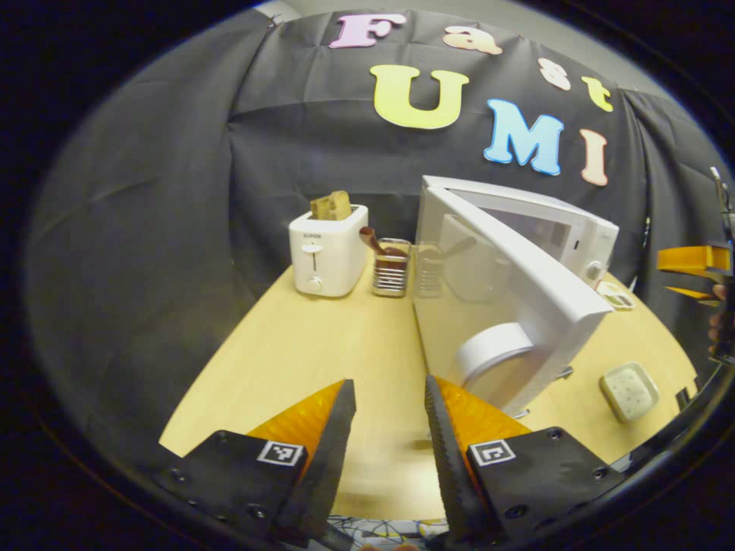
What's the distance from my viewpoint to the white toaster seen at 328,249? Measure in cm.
46 cm
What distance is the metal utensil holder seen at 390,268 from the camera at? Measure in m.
0.50 m
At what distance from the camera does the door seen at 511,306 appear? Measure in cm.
13 cm
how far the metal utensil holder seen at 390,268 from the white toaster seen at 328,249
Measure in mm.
138 mm
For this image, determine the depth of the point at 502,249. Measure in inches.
6 in
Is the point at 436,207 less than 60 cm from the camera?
yep
